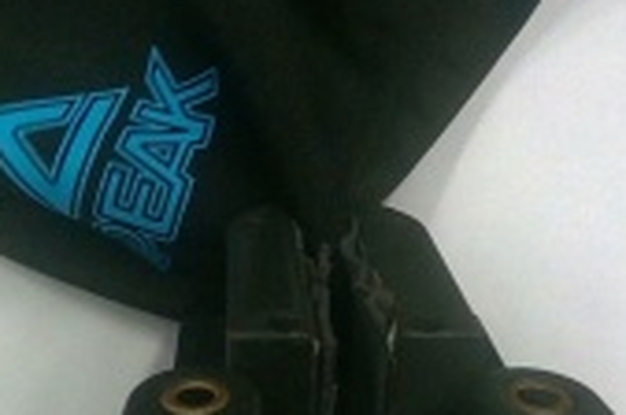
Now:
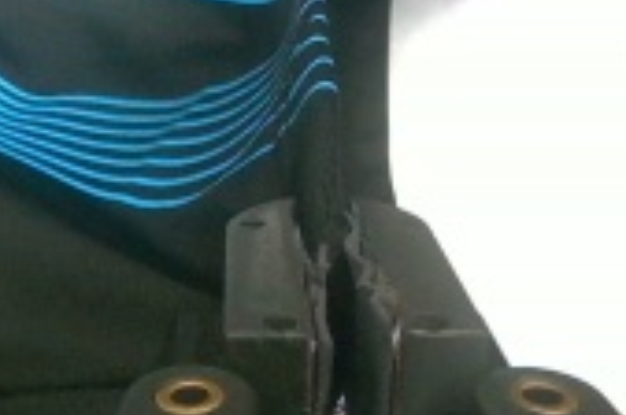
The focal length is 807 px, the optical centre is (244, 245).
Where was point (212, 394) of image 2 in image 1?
on the gripper
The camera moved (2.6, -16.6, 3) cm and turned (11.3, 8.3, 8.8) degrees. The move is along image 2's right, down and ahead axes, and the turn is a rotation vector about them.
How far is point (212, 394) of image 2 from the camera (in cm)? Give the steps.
In image 1: it moves with the camera, so can't triangulate
Estimated depth: about 7.5 cm
